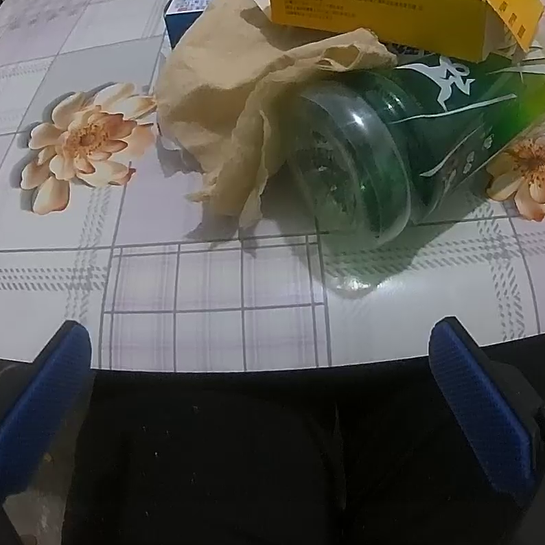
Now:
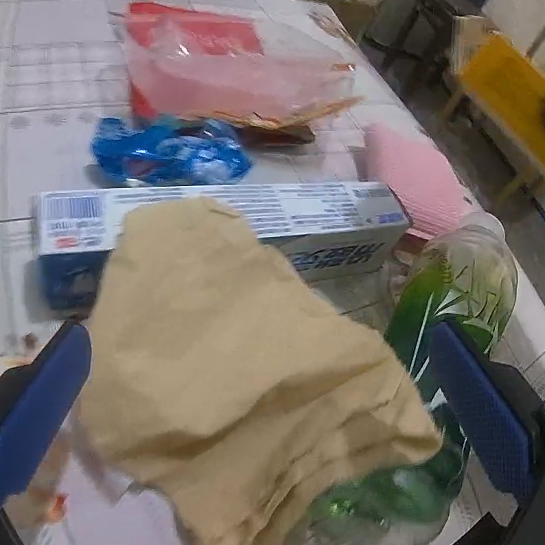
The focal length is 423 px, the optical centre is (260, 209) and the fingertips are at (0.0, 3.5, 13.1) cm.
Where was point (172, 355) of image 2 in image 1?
[224, 52]
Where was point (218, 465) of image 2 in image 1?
[237, 126]
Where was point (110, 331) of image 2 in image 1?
[188, 38]
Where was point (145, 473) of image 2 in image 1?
[189, 141]
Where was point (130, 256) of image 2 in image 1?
[215, 4]
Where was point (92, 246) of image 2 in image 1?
[199, 9]
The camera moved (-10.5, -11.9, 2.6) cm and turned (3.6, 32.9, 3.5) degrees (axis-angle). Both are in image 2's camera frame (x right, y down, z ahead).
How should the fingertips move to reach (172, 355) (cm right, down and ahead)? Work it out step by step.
Same point in image 1: (224, 52)
Lens distortion: small
Without the rotation = (224, 52) rotated by (-3.6, -32.9, -3.5) degrees = (-75, 57)
Shift in y = 57 − 355 = -298 px
Pixels from centre = 57 − 209 = -152 px
Depth = (focal length × move down − pixels from centre × move ahead) ÷ shift = (423 × (-11.9) − (-152) × 2.6) ÷ (-298) = (-5033.7 − (-395.2)) ÷ (-298) = -4638.5 ÷ (-298) = 15.6 cm
Right of the camera ≈ -3.5 cm
Down from the camera ≈ 5.7 cm
From the fingertips = (right, down, depth) − fingertips = (-3.5, 5.7, 15.6) − (0.0, 3.5, 13.1) = (-3.5, 2.2, 2.5) cm
Between the fingers? no
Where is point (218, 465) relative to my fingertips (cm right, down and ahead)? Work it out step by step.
Same point in image 1: (237, 126)
Lens distortion: too large to triangulate
Depth ≈ 14.4 cm
Right of the camera ≈ -1.7 cm
Down from the camera ≈ 10.1 cm
From the fingertips = (right, down, depth) − fingertips = (-1.7, 10.1, 14.4) − (0.0, 3.5, 13.1) = (-1.7, 6.6, 1.3) cm
Between the fingers? no
